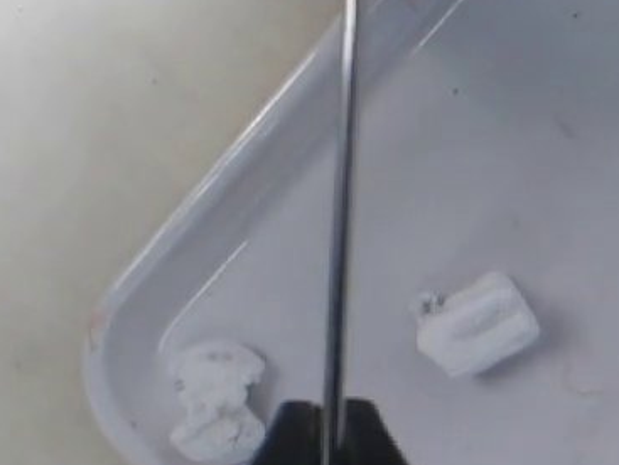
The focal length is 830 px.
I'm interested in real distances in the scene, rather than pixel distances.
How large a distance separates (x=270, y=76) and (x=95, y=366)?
0.091 metres

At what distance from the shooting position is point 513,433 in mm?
204

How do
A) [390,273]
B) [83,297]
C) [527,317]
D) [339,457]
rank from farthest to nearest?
[83,297], [390,273], [527,317], [339,457]

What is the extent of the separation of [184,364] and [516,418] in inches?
3.46

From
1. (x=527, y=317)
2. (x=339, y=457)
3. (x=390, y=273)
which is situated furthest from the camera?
(x=390, y=273)

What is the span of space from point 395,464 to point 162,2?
16.8cm

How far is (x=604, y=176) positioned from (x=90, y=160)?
13.7 centimetres

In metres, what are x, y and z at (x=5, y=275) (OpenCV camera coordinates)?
(-0.087, 0.012, 0.241)

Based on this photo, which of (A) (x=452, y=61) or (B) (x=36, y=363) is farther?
(B) (x=36, y=363)

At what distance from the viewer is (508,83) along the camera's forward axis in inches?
8.04

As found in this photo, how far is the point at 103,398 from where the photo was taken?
22.5cm

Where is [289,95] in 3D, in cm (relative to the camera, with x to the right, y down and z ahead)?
(-0.5, -3.5, 21.0)

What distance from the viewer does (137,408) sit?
22.5 cm

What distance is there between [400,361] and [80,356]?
0.091 meters

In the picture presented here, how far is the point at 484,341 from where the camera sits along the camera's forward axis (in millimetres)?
190

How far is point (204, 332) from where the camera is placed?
0.224 meters

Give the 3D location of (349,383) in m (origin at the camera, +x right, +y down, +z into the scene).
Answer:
(0.010, 0.039, 0.214)

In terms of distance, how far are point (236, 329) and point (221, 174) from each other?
1.64 inches

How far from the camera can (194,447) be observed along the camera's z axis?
22.2 cm

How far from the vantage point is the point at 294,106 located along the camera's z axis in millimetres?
211

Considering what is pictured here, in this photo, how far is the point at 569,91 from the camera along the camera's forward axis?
20.1 centimetres

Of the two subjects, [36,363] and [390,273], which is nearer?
[390,273]

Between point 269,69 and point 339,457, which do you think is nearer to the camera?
point 339,457
